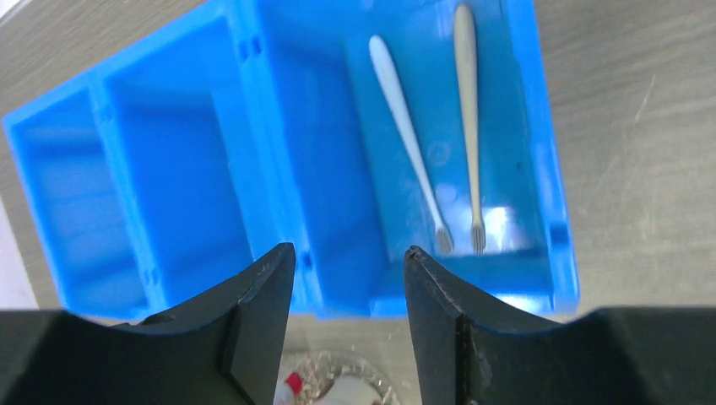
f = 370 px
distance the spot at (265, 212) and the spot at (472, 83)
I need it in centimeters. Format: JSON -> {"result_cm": 22.8}
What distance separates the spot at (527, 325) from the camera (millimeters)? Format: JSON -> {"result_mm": 69}
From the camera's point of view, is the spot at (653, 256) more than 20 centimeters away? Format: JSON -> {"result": true}
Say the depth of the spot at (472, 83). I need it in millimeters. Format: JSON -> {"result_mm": 265}
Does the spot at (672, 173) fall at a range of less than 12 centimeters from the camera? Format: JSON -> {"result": false}
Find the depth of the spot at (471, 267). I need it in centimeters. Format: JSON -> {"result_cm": 29.0}
